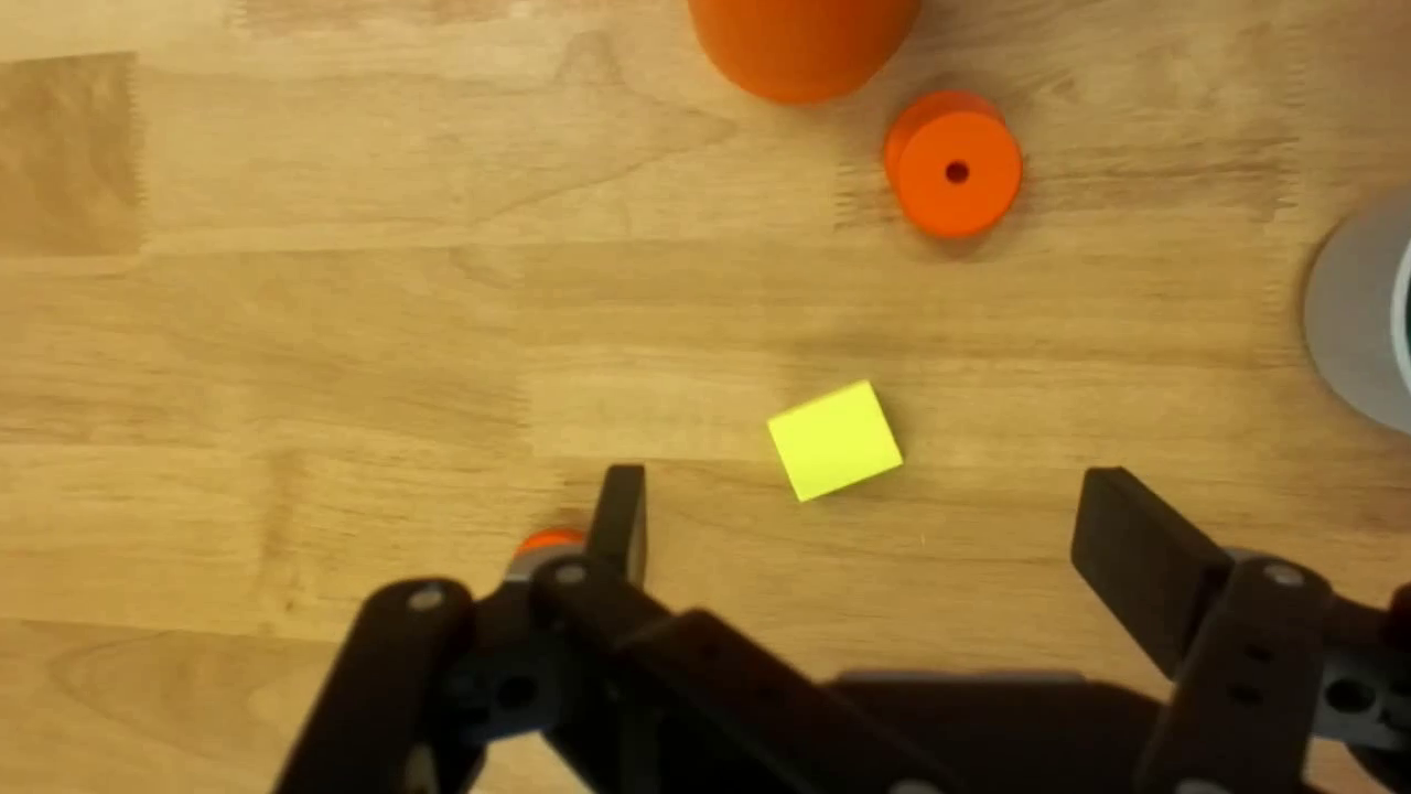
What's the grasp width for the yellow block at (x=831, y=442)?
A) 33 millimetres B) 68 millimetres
A

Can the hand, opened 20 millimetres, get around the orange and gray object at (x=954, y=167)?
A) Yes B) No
B

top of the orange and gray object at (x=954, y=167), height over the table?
21 millimetres.

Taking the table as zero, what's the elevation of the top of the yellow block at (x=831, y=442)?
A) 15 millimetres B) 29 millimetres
B

